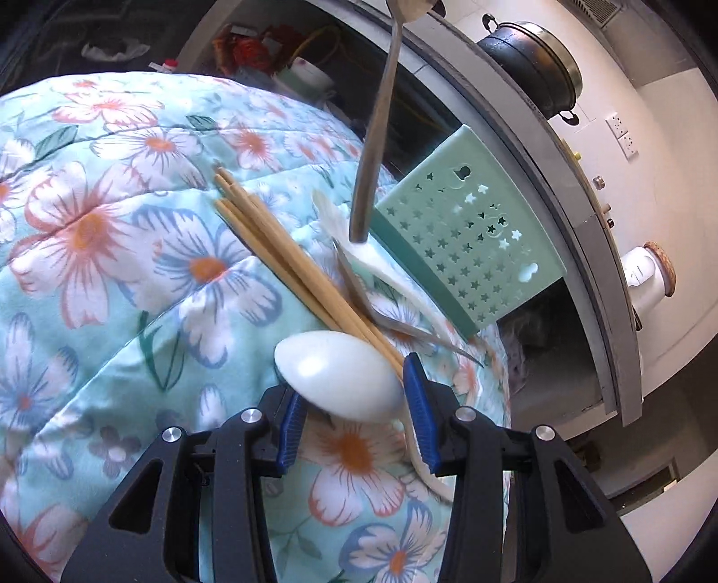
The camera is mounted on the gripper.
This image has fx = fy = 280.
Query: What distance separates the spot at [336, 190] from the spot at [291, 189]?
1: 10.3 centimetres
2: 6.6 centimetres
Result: 2
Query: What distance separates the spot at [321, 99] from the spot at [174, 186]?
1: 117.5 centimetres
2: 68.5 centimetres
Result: 2
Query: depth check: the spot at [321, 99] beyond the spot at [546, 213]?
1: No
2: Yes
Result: 2
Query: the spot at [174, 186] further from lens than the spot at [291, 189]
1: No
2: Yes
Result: 1
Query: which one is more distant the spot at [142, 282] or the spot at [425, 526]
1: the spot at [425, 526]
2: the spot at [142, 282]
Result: 1
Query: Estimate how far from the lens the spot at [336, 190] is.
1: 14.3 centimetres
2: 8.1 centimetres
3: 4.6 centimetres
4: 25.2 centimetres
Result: 4
